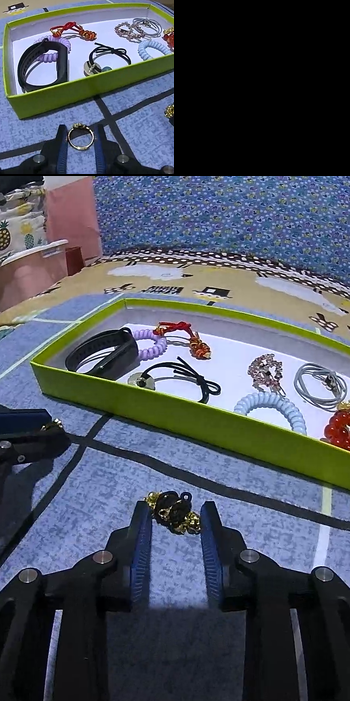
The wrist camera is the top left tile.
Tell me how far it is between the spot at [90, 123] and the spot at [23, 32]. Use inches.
roughly 6.9 inches

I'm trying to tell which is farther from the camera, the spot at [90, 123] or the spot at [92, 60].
the spot at [92, 60]

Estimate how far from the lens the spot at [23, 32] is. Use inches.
roughly 8.3 inches

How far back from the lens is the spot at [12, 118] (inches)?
roughly 5.1 inches

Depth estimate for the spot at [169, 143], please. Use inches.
roughly 4.6 inches

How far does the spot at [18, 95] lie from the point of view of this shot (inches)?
roughly 4.2 inches

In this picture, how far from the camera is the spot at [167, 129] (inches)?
roughly 5.0 inches

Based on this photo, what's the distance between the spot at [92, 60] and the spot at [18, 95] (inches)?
roughly 3.5 inches

